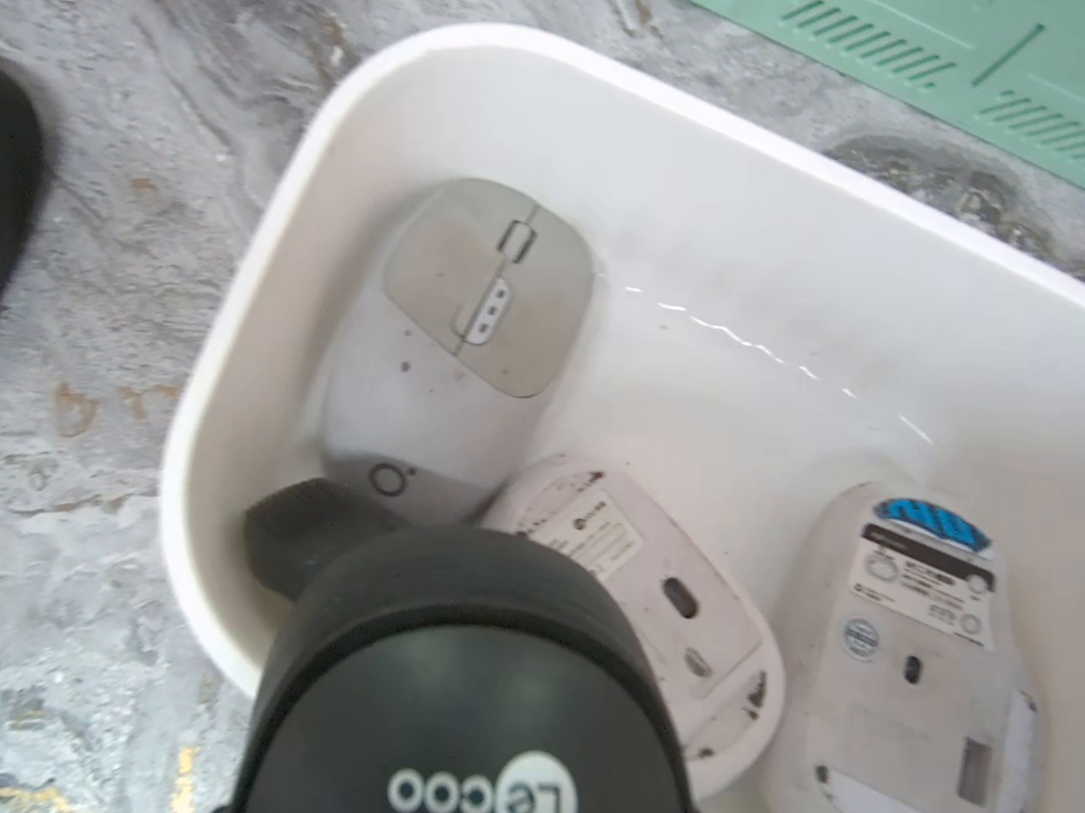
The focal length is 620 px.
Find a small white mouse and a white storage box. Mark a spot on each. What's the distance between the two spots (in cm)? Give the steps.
Small white mouse: at (465, 318), depth ≈ 17.5 cm
White storage box: at (819, 341), depth ≈ 22.1 cm
Gap in the image plane ≈ 12.6 cm
Depth gap = 22.1 - 17.5 = 4.6 cm
Distance = √(gap in the image plane² + depth gap²) = √(12.6² + 4.6²) = 13.4 cm
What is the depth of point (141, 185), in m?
0.22
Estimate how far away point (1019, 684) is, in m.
0.18
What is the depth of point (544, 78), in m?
0.17
